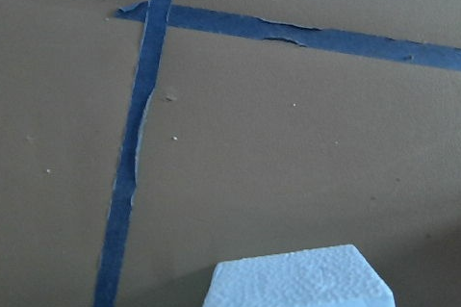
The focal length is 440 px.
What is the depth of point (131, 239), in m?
0.194
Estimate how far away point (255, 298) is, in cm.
14.6
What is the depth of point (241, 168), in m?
0.195
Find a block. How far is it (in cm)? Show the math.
Location: (320, 296)
Edge pixels: (207, 295), (392, 295)
Apparent span = 392 − 207 = 185 px
Physical span ≈ 6.1 cm
Depth = focal length × physical span ÷ apparent span = 440 × 6.1 ÷ 185 = 14.5 cm
